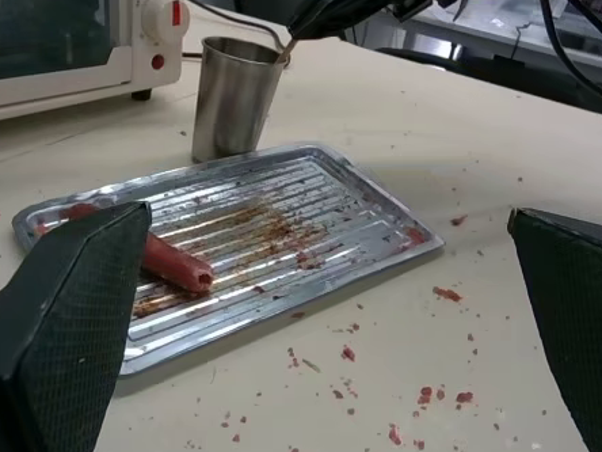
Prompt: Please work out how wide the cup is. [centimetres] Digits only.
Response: 5

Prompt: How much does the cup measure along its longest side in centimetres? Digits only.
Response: 8

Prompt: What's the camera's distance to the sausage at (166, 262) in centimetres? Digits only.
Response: 27

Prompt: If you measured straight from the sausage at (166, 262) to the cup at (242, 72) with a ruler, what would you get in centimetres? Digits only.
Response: 15

